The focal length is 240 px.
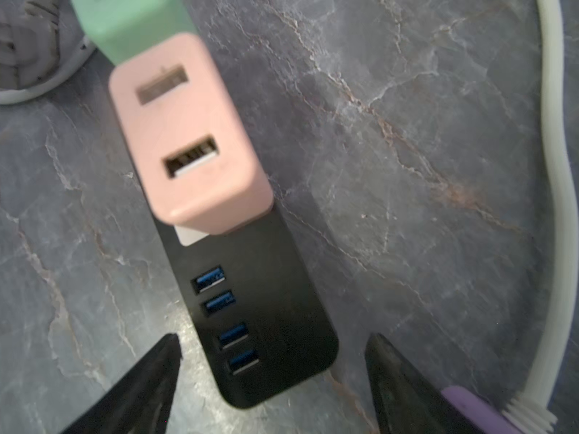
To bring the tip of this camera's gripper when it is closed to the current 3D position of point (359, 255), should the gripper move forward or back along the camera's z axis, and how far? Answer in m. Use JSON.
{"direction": "forward", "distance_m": 0.030}

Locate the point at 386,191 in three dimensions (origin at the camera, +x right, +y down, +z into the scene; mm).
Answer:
(49, -12, 128)

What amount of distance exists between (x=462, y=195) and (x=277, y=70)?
0.12 m

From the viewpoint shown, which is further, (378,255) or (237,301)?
(378,255)

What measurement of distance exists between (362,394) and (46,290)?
0.566 feet

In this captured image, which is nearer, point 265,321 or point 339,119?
point 265,321

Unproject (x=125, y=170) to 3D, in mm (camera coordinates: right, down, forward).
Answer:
(-93, -25, 131)

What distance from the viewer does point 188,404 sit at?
12.0 cm

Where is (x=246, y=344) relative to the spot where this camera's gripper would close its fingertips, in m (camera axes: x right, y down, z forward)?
(-0.008, -0.003, -0.003)

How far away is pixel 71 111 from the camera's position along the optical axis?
0.443 ft

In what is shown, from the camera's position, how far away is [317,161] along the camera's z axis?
130 mm

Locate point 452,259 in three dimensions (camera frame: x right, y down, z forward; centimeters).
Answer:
(7.8, 1.9, 12.5)

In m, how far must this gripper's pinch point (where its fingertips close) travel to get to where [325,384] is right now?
0.04

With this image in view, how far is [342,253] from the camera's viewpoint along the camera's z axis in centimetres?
12.6

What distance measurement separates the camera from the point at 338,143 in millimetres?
131

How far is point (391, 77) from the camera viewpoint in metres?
0.13

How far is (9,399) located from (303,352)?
0.531 feet

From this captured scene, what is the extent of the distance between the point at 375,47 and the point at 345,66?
0.74 inches

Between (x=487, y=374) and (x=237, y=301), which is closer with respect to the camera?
(x=237, y=301)

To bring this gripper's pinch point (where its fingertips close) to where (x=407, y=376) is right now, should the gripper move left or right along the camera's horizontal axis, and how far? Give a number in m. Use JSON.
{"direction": "right", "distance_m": 0.045}

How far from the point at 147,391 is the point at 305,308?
0.191 ft

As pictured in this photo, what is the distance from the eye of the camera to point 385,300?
124 millimetres

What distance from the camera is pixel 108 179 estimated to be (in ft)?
0.43

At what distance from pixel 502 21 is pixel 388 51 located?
0.202 feet

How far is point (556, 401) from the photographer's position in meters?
0.12
